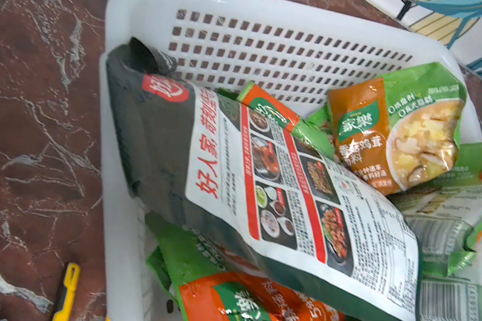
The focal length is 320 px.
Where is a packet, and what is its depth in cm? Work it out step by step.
Pixel: (396, 114)
Endpoints: (390, 72), (418, 184)
Span in pixels = sqrt((418 - 390)^2 + (184 - 72)^2) = 115 px
Actual span: about 10.8 cm
Depth = focal length * actual span / span in pixels = 320 * 10.8 / 115 = 30.1 cm
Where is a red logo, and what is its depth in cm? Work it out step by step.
Pixel: (166, 88)
Endpoints: (143, 78), (187, 98)
Span in pixels = sqrt((187 - 143)^2 + (98 - 78)^2) = 48 px
Actual span: about 2.6 cm
Depth = focal length * actual span / span in pixels = 320 * 2.6 / 48 = 17.3 cm
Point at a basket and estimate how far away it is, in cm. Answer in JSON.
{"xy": [236, 36], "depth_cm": 27.0}
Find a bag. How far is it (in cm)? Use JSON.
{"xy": [227, 176], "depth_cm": 17.3}
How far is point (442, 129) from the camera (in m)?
0.31
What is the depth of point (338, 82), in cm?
33.4
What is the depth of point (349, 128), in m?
0.34
